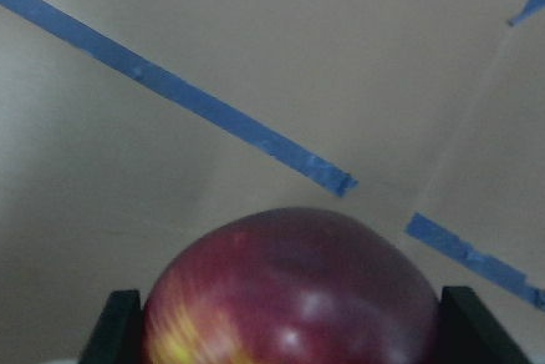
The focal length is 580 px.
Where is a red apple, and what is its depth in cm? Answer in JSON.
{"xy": [291, 303], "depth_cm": 13.6}
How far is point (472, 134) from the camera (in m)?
0.254
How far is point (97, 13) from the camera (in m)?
0.239
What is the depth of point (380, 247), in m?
0.160
